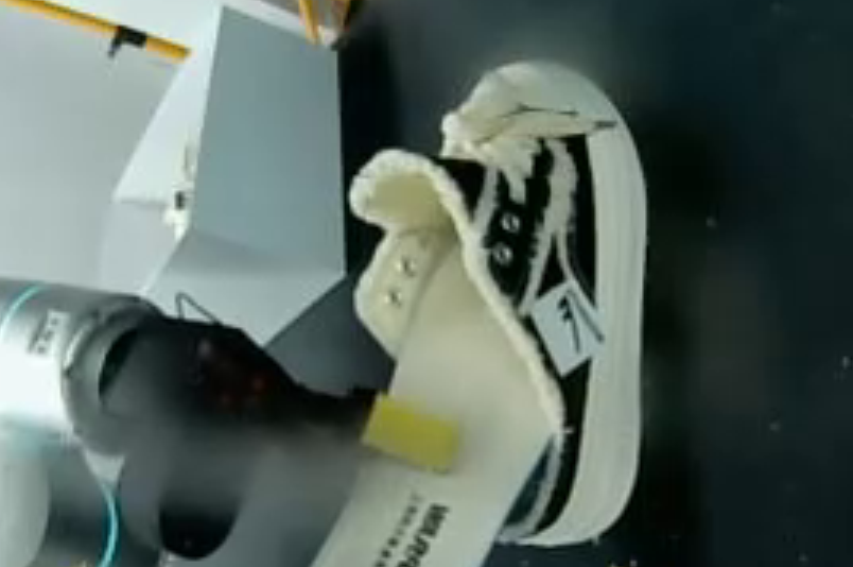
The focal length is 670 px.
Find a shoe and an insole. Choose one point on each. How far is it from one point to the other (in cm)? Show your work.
Shoe: pixel (536, 189), depth ≈ 29.5 cm
Insole: pixel (396, 565), depth ≈ 26.7 cm
Difference across the image ≈ 17.5 cm
Depth difference = 29.5 − 26.7 = 2.8 cm
Distance = √(difference across the image² + depth difference²) = √(17.5² + 2.8²) = 17.7 cm
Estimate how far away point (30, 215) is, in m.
1.67
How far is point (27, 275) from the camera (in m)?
1.63
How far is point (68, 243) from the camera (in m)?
1.71
